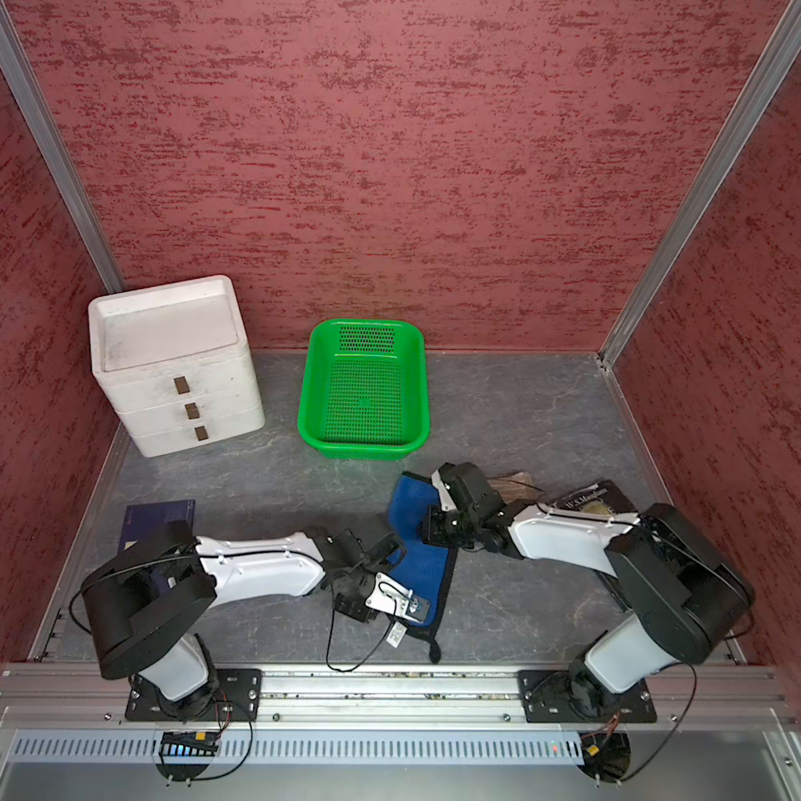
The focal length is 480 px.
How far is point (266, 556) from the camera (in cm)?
54.5
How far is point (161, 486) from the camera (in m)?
0.996
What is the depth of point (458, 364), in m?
1.216
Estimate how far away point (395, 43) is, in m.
0.746
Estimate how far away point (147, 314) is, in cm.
95.8
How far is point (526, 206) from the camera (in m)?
0.961
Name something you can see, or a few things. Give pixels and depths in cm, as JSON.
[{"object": "green plastic basket", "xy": [364, 385], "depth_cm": 115.2}, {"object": "aluminium rail frame", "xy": [719, 733], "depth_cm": 77.0}, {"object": "white three-drawer cabinet", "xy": [174, 359], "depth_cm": 88.0}]
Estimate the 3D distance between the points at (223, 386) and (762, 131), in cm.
104.3
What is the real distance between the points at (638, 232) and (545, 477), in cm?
54.9
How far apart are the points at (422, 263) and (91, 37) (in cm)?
68.8
